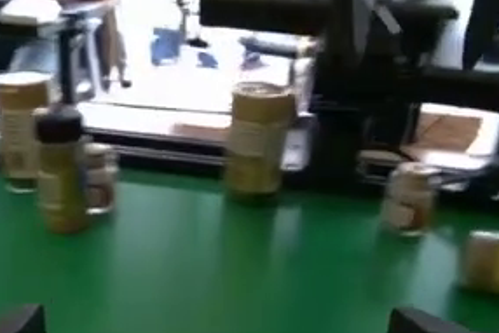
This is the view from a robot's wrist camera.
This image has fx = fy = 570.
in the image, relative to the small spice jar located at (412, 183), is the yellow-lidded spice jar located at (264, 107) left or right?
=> left
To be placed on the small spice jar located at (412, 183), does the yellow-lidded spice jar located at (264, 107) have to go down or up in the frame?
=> down
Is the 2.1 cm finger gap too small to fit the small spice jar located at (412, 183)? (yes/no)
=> Yes
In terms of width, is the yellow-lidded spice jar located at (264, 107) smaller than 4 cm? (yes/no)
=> No
